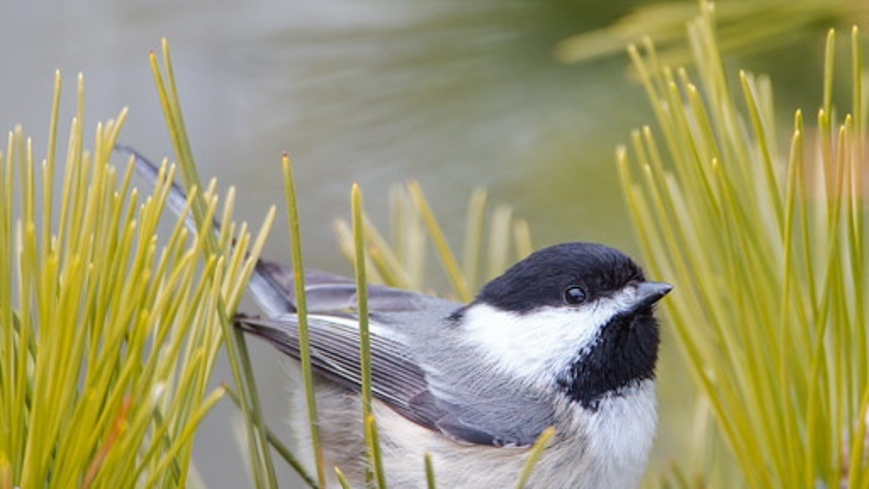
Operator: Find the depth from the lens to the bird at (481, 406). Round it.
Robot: The bird at (481, 406) sits about 41 centimetres away.
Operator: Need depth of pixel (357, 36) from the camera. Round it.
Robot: Close to 46 centimetres.
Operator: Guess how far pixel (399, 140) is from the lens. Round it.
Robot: Close to 47 centimetres.
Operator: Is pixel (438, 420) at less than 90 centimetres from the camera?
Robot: Yes
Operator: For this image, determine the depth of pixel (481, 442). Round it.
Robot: 40 centimetres, roughly.
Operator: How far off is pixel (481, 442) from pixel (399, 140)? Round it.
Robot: Best guess: 11 centimetres.
